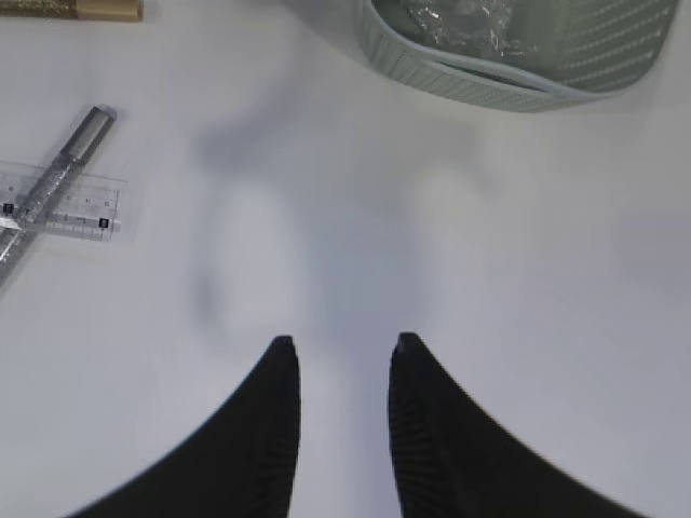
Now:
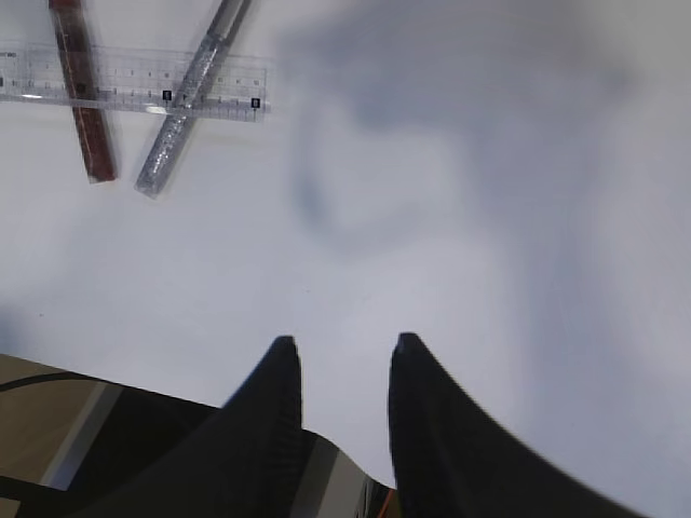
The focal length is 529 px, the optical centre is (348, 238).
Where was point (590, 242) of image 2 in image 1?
hidden
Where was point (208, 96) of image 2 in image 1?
[54, 212]
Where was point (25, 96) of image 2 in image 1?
out of view
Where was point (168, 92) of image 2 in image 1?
[10, 205]
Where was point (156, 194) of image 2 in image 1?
out of view
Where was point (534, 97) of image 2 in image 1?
[368, 237]
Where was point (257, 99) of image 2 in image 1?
[106, 220]
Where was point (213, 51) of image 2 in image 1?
[64, 169]
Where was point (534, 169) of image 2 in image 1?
[368, 300]
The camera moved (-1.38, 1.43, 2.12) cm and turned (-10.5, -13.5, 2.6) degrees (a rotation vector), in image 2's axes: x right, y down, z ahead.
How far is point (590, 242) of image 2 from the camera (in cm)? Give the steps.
In image 1: hidden, so can't triangulate
Depth ≈ 29.3 cm
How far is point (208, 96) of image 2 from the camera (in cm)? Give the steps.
In image 1: (54, 212)
Lens distortion: small
With the camera's turn undone = (54, 212) rotated by (10.5, 13.5, -2.6) degrees = (193, 130)
Shift in y = 130 − 96 = 34 px
Pixels from centre = 130 − 238 = -108 px
Depth = (focal length × move down − pixels from centre × move ahead) ÷ shift = (529 × 1.43 − (-108) × 2.12) ÷ 34 = (756.47 − (-228.96)) ÷ 34 = 985.43 ÷ 34 = 29.0 cm
